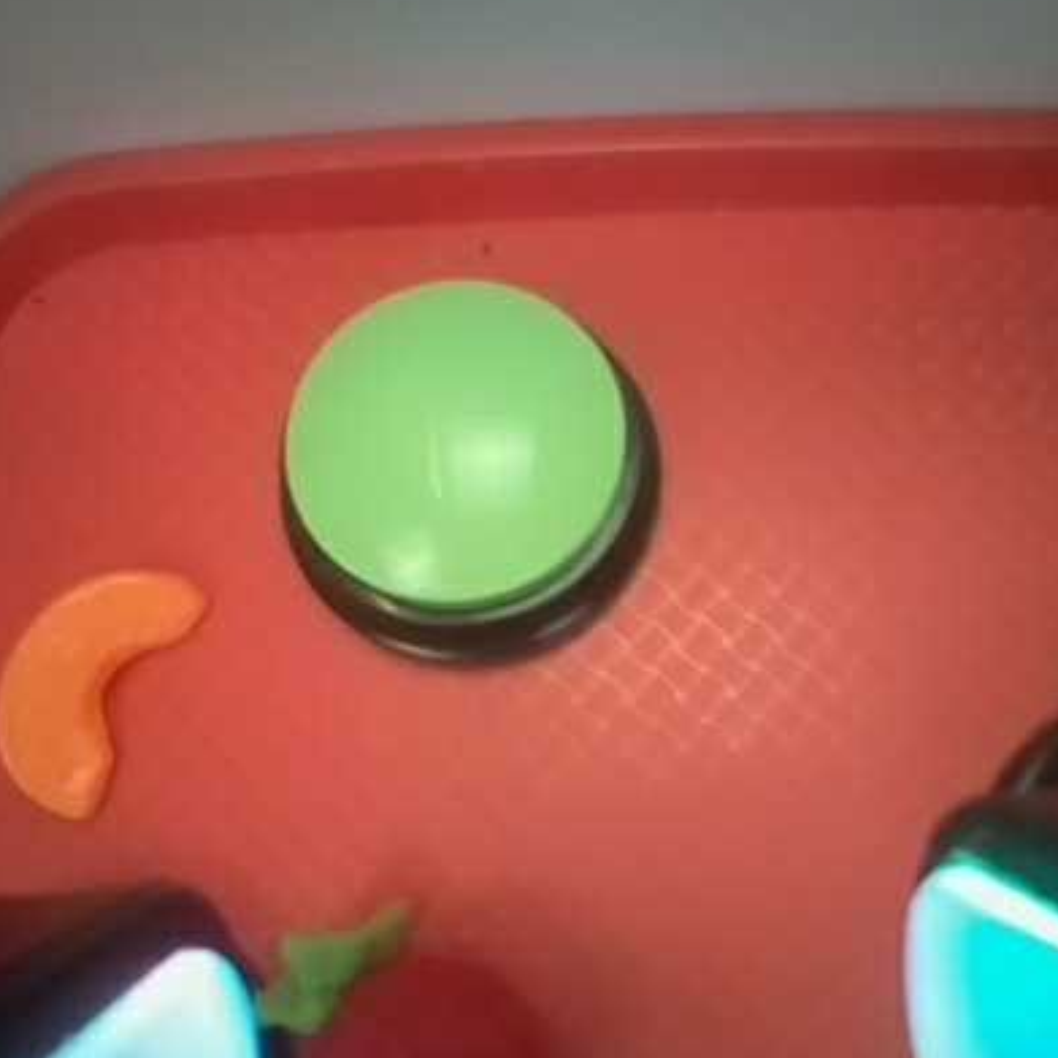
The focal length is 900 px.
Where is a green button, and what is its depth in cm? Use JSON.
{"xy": [458, 431], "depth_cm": 17.9}
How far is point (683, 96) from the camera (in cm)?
21.5
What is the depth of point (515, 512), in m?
0.176
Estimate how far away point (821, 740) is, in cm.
20.2
